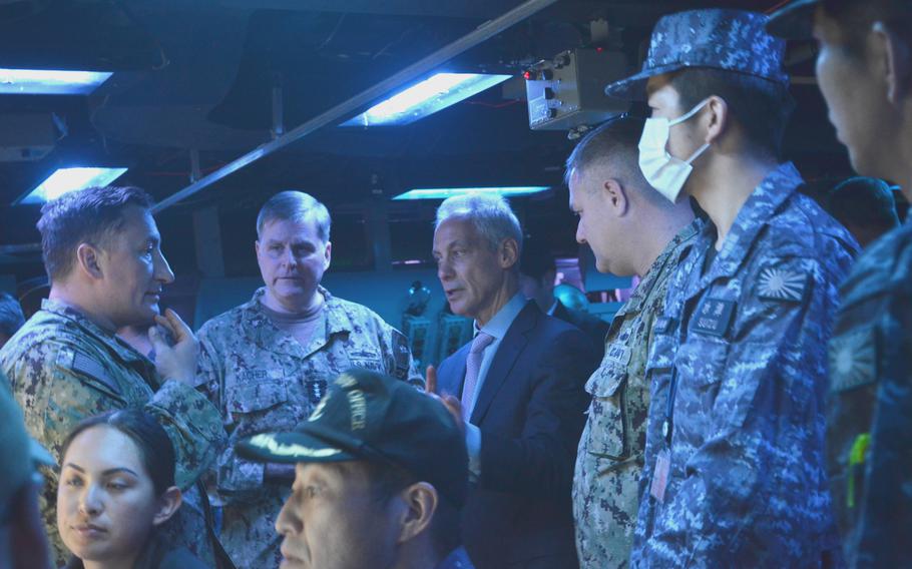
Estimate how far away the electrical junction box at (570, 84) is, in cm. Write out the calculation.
Edge pixels: (524, 74), (626, 74)
Actual size ≈ 36.0 cm
Apparent size = 626 − 524 = 102 px
Focal length ≈ 970 px
Distance from the camera = focal length × actual size / apparent size = 970 × 36.0 / 102 = 342.4 cm
